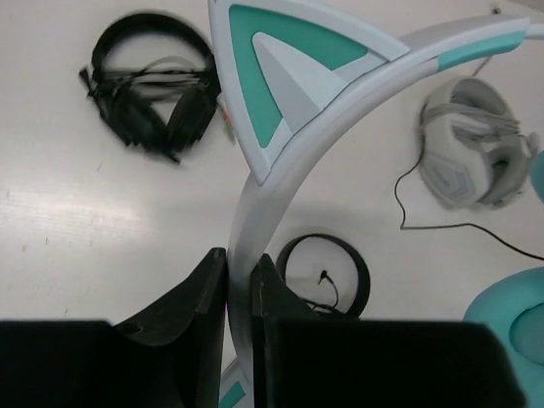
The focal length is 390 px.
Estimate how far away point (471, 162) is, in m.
0.56
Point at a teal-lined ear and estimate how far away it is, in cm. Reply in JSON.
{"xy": [269, 32], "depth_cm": 9.9}
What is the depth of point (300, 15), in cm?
9.7
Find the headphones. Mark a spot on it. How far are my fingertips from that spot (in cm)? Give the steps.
Where the fingertips would meet: pixel (239, 258), depth ~ 14.9 cm
Headphones: pixel (121, 94), depth ~ 44.8 cm
Ahead = object depth - fingertip depth = 44.8 - 14.9 = 29.9 cm
Right of the fingertips ~ -15.0 cm
Down from the fingertips ~ -15.8 cm
Distance = sqrt(ahead**2 + right**2 + down**2) = sqrt(29.9**2 + (-15.0)**2 + (-15.8)**2) = 37.0 cm
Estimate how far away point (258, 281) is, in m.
0.11
